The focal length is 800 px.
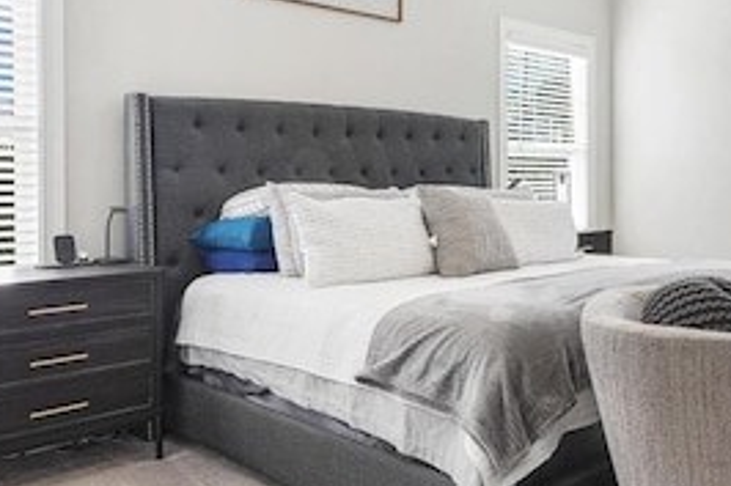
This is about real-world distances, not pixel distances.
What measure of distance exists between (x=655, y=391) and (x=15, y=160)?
2.85 metres

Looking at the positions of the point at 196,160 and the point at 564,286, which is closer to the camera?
the point at 564,286

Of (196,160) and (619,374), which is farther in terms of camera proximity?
(196,160)

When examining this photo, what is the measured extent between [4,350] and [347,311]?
3.91ft

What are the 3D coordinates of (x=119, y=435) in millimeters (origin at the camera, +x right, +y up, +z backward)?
(-975, -786, -3717)

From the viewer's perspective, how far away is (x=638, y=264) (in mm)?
3386

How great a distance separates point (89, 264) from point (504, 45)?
9.65 feet

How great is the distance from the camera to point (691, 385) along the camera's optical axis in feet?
5.04

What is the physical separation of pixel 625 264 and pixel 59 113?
96.6 inches

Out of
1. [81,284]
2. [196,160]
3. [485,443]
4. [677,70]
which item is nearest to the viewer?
[485,443]

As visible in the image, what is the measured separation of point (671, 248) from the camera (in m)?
5.51

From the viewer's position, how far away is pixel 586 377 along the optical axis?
7.00 ft

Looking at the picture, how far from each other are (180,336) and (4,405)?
0.72 metres

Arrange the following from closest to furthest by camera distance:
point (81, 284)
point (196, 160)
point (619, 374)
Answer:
point (619, 374), point (81, 284), point (196, 160)

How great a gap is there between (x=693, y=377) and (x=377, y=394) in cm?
111

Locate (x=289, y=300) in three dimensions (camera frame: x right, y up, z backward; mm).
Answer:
(-236, -193, -2951)

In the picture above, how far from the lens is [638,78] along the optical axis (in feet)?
18.5

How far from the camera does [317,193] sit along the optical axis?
3577mm

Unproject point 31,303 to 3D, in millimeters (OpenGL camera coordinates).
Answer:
(-1097, -190, -3067)

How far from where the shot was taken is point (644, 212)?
5684mm

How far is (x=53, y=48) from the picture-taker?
354 centimetres

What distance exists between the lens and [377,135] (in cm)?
439

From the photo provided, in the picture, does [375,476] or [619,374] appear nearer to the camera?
[619,374]
